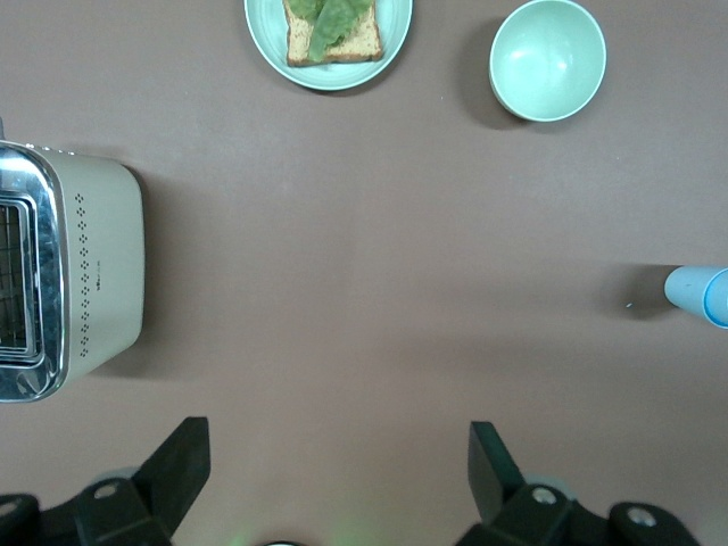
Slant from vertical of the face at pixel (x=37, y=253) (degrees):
86
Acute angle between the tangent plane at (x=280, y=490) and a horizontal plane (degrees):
0
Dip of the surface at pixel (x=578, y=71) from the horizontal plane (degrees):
50
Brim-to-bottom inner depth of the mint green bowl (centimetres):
3.9
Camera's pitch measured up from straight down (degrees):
8
